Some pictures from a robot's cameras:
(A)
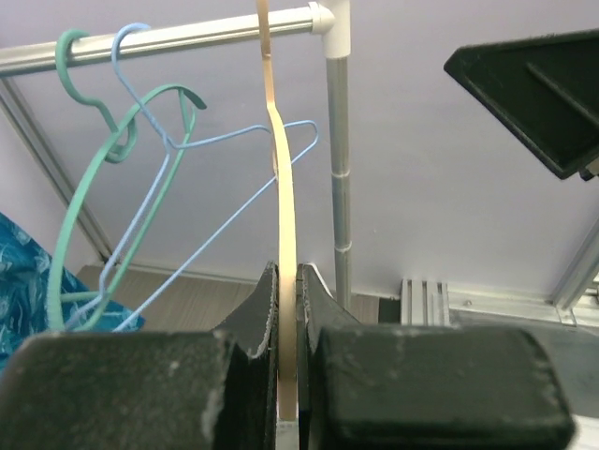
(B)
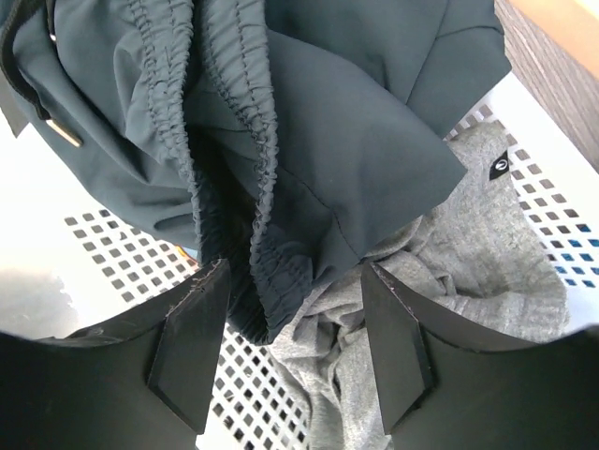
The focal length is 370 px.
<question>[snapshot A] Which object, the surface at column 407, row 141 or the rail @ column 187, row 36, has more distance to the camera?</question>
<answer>The surface at column 407, row 141.</answer>
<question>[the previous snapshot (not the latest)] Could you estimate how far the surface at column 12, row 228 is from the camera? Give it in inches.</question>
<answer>22.7 in.</answer>
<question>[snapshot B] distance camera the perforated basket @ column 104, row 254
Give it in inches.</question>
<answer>9.6 in.</answer>
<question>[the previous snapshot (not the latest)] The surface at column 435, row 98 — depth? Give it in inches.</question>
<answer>20.1 in.</answer>
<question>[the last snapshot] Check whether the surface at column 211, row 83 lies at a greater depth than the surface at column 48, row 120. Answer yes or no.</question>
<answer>No.</answer>
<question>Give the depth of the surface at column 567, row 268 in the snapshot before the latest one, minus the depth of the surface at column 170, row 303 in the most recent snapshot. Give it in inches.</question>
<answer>22.0 in.</answer>
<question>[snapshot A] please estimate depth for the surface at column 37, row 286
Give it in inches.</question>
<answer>21.7 in.</answer>
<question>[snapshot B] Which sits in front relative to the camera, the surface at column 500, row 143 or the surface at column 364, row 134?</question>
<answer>The surface at column 364, row 134.</answer>
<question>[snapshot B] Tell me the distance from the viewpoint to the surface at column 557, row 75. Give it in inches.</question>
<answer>10.9 in.</answer>
